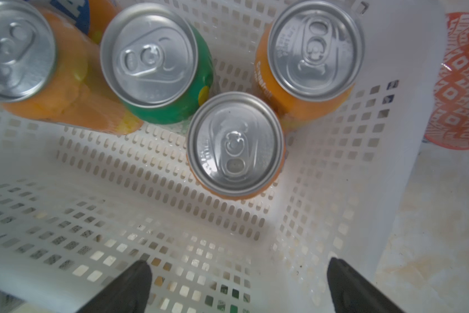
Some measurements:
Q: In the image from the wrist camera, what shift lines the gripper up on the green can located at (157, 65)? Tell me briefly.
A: Correction is 1.9in left and 3.2in up.
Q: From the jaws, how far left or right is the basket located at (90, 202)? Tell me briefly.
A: 6.1in left to line up with the basket located at (90, 202).
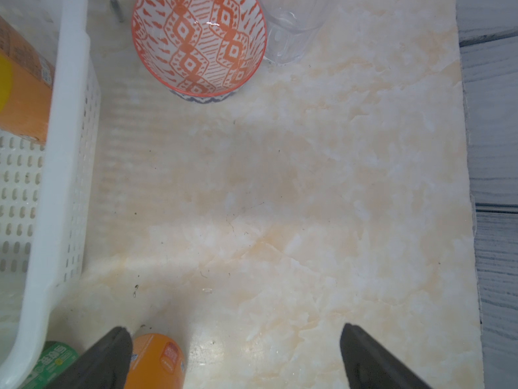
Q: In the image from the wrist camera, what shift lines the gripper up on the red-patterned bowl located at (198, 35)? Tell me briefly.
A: Correction is 1.7in left and 5.1in up.
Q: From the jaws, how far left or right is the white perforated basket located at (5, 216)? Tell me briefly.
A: 8.8in left to line up with the white perforated basket located at (5, 216).
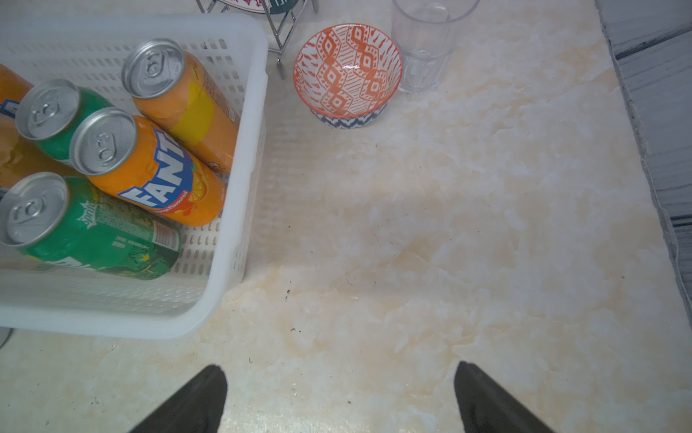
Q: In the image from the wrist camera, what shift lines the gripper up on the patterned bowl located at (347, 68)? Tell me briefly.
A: Correction is 0.1in right and 4.6in up.
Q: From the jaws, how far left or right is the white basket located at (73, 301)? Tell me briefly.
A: 8.0in left to line up with the white basket located at (73, 301).
